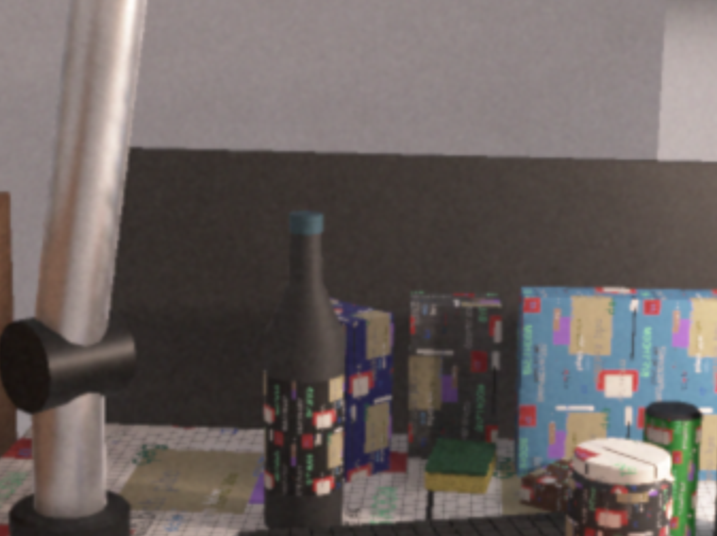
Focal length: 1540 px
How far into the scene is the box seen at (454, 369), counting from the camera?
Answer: about 1.65 meters
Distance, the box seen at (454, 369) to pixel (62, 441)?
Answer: about 0.46 meters
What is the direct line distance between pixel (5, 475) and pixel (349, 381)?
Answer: about 0.37 meters
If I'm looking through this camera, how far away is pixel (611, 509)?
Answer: about 1.25 meters
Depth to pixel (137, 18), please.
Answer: about 1.27 meters
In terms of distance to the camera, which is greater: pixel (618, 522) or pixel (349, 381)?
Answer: pixel (349, 381)
